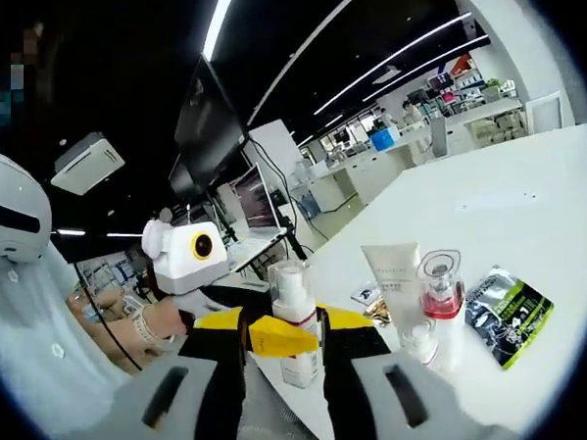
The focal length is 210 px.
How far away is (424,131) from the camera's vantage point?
2.161 meters

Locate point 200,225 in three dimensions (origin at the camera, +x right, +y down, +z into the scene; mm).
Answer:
(-93, 6, 191)

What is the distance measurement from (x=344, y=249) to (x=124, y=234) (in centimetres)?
495.9

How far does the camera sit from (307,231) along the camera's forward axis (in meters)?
2.510

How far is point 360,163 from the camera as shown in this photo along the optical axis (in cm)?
279.6

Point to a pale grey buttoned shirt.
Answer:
(33,365)

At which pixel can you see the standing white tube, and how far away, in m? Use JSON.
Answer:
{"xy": [392, 281], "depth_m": 0.175}

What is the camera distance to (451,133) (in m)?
1.498

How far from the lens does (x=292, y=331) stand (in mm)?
122

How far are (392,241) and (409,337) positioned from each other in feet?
1.353

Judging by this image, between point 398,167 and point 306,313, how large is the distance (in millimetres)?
2853

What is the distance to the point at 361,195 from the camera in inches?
121.69

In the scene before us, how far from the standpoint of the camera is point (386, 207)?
74.6cm

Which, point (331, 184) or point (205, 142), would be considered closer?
point (205, 142)

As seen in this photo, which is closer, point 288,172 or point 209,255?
point 209,255

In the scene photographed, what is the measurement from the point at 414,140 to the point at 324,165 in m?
1.992

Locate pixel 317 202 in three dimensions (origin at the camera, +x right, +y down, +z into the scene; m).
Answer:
(0.469, -0.351, 4.096)

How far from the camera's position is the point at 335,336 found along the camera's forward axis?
0.071m

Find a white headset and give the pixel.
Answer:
[9, 206]

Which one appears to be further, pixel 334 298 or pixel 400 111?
pixel 400 111
